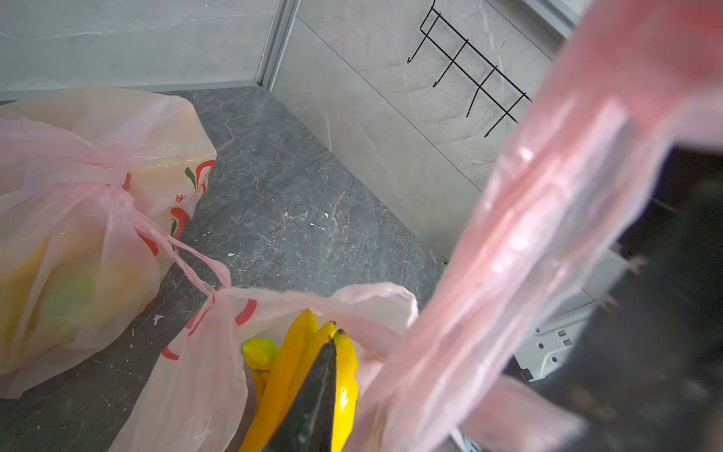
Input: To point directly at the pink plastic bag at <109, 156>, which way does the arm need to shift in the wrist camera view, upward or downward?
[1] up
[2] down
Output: 1
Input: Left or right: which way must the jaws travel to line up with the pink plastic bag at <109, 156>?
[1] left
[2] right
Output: 1
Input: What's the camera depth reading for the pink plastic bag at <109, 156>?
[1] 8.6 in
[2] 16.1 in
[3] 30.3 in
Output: 1
